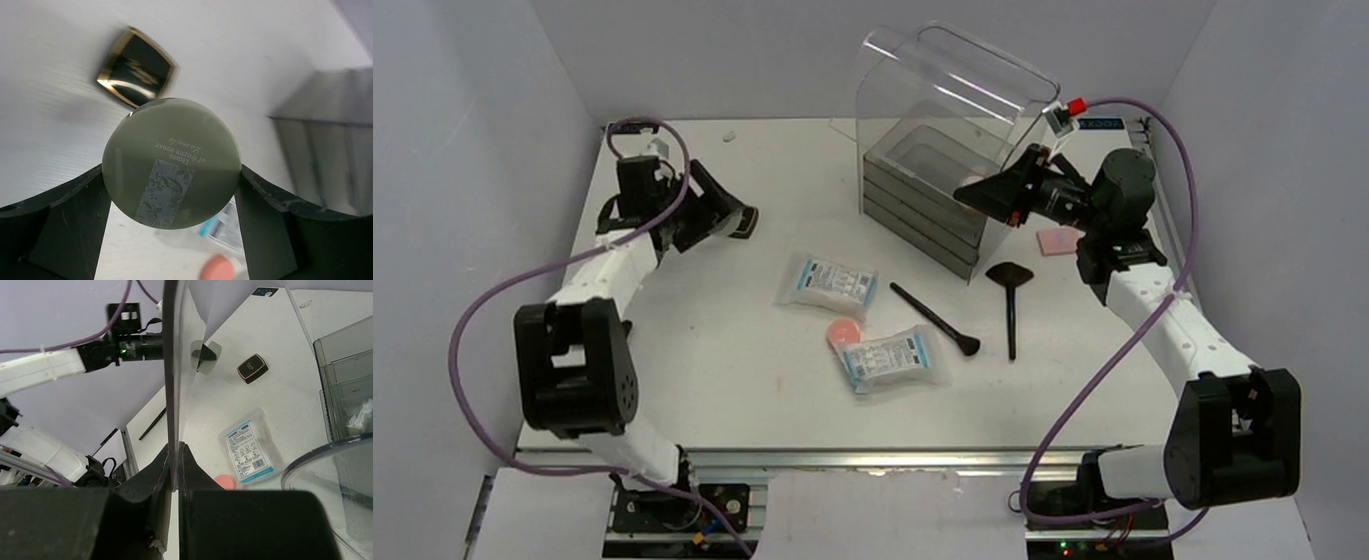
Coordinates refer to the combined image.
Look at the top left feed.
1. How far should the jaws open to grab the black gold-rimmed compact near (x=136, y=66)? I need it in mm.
About 65 millimeters.
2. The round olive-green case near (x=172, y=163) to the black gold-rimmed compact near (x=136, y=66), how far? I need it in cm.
About 14.5 centimeters.
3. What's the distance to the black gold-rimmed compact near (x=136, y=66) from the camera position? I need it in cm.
About 22.9 centimeters.
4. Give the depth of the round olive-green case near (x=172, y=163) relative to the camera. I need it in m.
About 0.120 meters.
